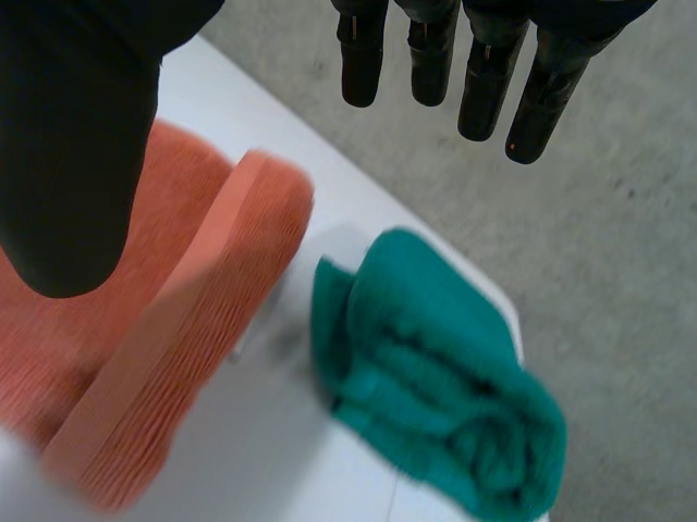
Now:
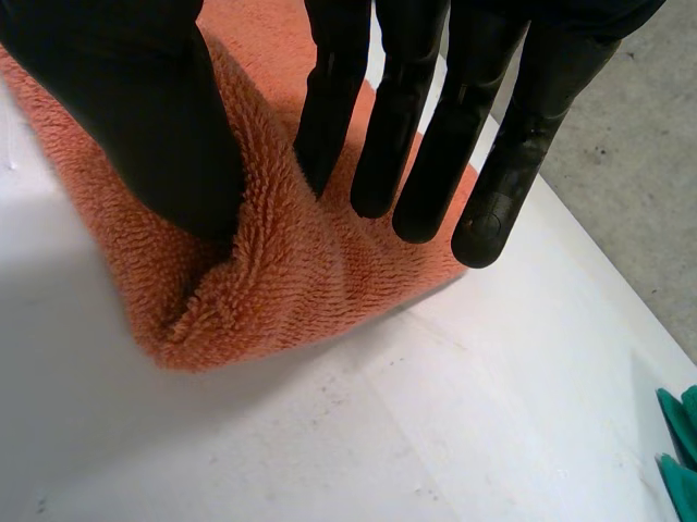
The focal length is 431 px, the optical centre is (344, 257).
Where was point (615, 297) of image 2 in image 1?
[342, 189]
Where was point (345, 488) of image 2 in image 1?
out of view
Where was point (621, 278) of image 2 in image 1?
[363, 177]
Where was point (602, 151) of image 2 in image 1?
[319, 66]
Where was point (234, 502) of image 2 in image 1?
out of view
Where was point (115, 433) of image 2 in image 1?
out of view
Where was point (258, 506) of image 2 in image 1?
out of view
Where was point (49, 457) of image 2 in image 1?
out of view
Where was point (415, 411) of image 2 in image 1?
out of view
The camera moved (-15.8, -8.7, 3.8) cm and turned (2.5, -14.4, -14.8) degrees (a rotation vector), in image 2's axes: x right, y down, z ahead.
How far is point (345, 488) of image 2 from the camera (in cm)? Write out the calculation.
In image 1: out of view, so can't triangulate
Estimated depth ≈ 12.8 cm
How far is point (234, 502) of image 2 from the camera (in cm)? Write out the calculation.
In image 1: out of view, so can't triangulate
Estimated depth ≈ 10.6 cm
